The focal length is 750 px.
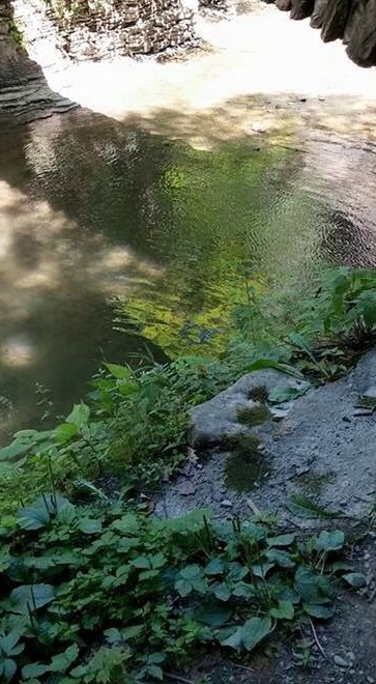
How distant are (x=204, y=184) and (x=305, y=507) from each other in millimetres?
6210

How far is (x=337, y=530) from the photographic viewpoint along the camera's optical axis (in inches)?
86.5

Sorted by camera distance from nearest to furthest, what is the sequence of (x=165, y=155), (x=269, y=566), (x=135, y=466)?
(x=269, y=566), (x=135, y=466), (x=165, y=155)

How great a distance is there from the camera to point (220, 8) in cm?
1266

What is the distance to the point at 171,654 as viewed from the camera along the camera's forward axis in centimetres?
190

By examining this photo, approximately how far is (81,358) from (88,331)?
1.20 ft

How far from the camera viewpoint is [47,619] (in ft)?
6.50

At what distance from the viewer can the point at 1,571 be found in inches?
82.1

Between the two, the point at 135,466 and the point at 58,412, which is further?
the point at 58,412

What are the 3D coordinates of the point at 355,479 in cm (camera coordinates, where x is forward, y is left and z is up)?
(244, -54, -44)

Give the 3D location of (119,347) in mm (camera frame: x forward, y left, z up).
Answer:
(5566, 507, -40)

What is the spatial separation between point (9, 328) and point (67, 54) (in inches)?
276

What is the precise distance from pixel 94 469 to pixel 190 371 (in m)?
0.88

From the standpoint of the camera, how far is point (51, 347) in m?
5.65

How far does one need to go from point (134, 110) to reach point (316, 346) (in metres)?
7.41

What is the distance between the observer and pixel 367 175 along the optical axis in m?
7.99

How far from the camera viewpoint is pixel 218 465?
8.83ft

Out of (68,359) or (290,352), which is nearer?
(290,352)

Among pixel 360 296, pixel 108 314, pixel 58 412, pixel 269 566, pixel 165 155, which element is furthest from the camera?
pixel 165 155

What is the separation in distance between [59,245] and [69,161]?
7.03 feet

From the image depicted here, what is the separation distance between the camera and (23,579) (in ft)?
6.94

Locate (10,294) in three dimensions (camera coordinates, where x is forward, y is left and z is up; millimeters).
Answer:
(6359, 1511, 403)

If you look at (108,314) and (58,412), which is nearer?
(58,412)
